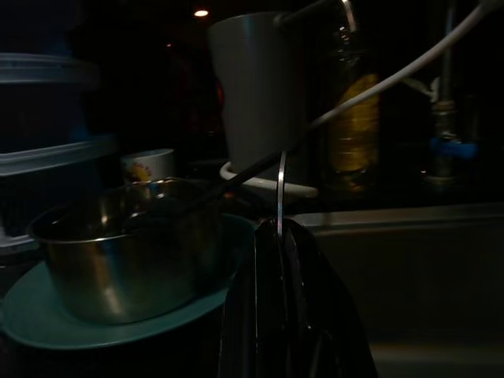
[INFO] the steel bowl span across: 12.5 cm
